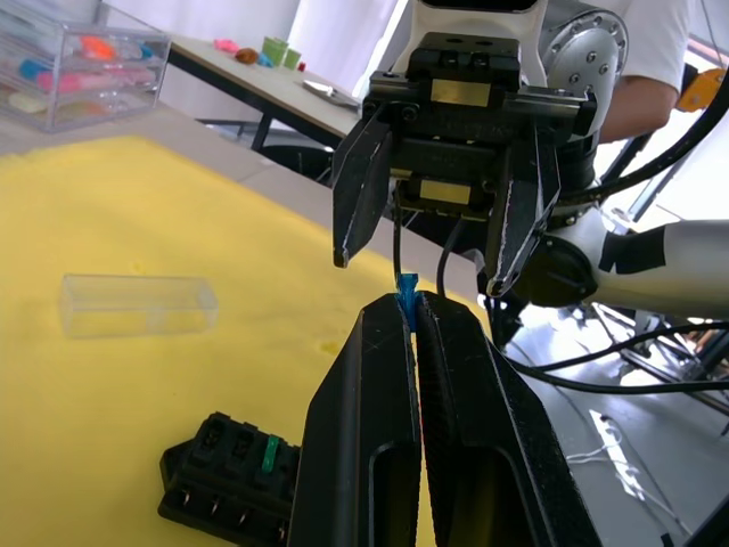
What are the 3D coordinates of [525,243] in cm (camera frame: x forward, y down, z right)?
(12.2, -0.8, 4.4)

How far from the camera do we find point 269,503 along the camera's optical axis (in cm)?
20.2

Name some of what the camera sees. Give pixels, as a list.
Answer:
- clear cover (136, 303)

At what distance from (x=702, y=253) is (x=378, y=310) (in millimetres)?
307

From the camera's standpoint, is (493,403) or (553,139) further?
(553,139)

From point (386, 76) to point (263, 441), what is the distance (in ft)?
0.582

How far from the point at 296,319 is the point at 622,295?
24.9cm

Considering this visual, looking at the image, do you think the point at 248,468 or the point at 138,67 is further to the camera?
the point at 138,67

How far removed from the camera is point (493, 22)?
0.154 metres

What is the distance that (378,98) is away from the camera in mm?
161

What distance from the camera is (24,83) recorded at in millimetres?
478

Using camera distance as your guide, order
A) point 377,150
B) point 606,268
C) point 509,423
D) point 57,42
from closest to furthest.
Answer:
point 509,423 < point 377,150 < point 606,268 < point 57,42

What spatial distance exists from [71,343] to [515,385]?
10.85 inches

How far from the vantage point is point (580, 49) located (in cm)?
21.3

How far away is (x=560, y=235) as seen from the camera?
0.305 metres

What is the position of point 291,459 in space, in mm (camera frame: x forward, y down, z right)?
(220, 93, -36)

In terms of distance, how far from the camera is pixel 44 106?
486mm

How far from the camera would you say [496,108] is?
0.495 ft
